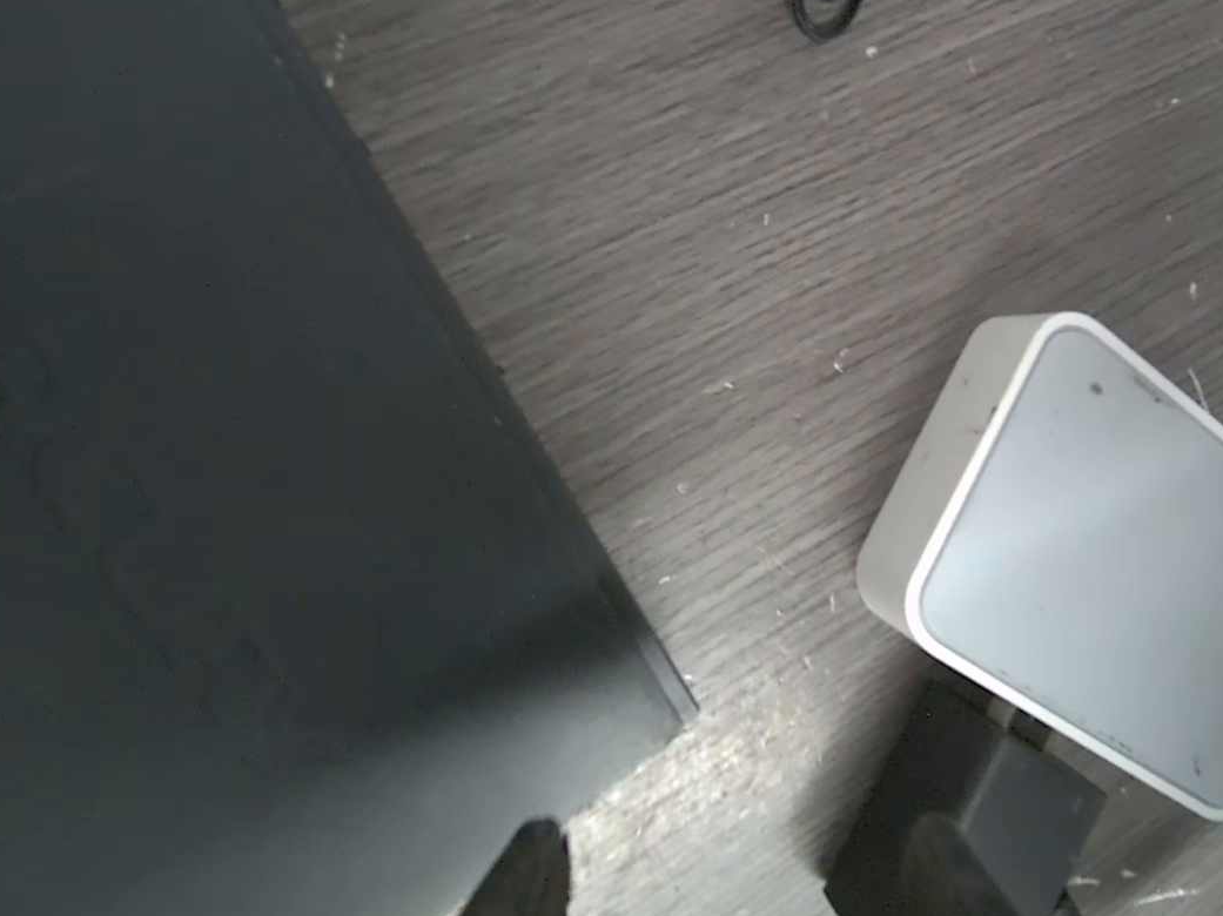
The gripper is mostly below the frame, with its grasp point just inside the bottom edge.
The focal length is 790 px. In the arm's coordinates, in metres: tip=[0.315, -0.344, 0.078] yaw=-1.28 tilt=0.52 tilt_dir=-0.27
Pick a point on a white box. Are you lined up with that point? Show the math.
White box: at (1110, 564)
Spot straight below the gripper: (650, 740)
Error right in the image ~ 0.096 m
Error up in the image ~ 0.022 m
Image right, in the arm's axes = (cos(yaw), sin(yaw)) = (cos(-1.28), sin(-1.28)) = (0.287, -0.958)
Image up, in the arm's axes = (-sin(yaw), cos(yaw)) = (0.958, 0.287)
Move = error right * image right + error up * image up = 0.096 * (0.287, -0.958) + 0.022 * (0.958, 0.287) = (0.049, -0.086) m
Goal = tip + move = (0.315, -0.344) + (0.049, -0.086) = (0.364, -0.430) m
Length of the move = sqrt(0.049**2 + (-0.086)**2) = 0.099 m
Lined up (within 0.02 m)? 0.099 >= 0.02, so no
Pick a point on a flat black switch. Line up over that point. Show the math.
Flat black switch: at (39, 331)
Spot straight below the gripper: (650, 740)
Error right in the image ~ -0.082 m
Error up in the image ~ 0.062 m
Image right, in the arm's axes = (cos(yaw), sin(yaw)) = (cos(-1.28), sin(-1.28)) = (0.287, -0.958)
Image up, in the arm's axes = (-sin(yaw), cos(yaw)) = (0.958, 0.287)
Move = error right * image right + error up * image up = -0.082 * (0.287, -0.958) + 0.062 * (0.958, 0.287) = (0.036, 0.096) m
Goal = tip + move = (0.315, -0.344) + (0.036, 0.096) = (0.351, -0.248) m
Length of the move = sqrt(0.036**2 + 0.096**2) = 0.103 m
Lined up before the move (within 0.02 m)? 0.103 >= 0.02, so no
